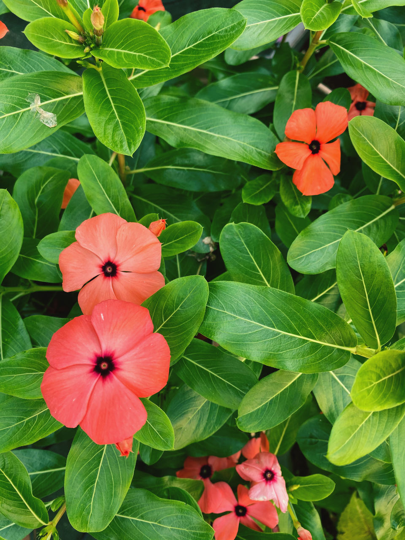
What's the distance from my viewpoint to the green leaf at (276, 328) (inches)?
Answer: 7.1
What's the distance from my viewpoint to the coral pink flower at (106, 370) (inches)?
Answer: 6.4
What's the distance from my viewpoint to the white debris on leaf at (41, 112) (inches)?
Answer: 7.5
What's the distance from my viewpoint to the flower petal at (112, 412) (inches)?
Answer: 6.1
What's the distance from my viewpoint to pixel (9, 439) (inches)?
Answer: 7.3
